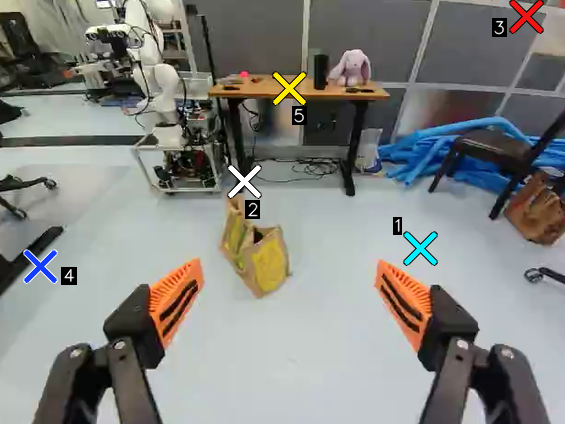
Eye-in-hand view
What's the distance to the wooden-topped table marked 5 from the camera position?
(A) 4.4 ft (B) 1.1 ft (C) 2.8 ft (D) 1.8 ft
(A)
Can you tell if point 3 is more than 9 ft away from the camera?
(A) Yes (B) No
(B)
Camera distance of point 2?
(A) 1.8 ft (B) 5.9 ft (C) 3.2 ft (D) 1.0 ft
(B)
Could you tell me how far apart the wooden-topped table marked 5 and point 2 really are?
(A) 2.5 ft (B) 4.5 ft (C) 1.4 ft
(A)
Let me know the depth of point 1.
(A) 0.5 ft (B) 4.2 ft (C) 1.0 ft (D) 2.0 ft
(B)
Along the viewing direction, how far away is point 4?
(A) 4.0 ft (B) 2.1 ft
(A)
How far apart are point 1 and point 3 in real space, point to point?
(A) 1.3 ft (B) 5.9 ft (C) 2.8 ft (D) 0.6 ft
(B)
